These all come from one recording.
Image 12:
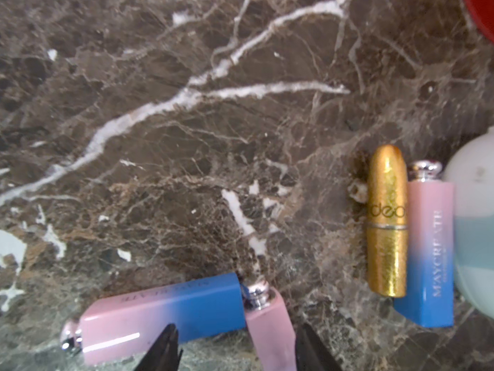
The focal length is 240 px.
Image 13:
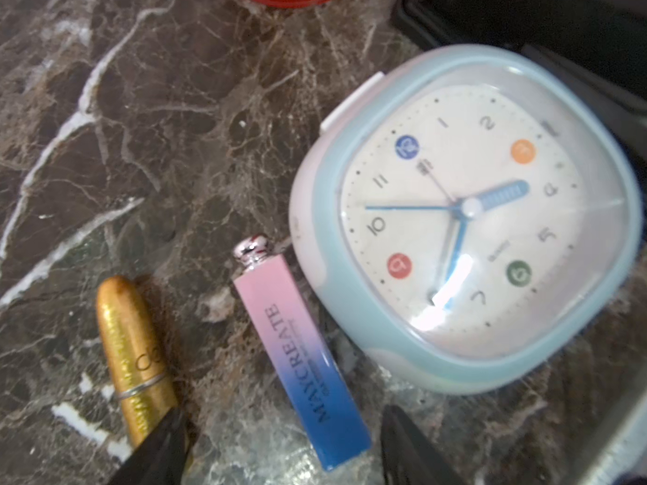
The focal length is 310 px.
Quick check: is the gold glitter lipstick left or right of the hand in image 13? Left
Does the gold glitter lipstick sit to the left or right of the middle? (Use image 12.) Right
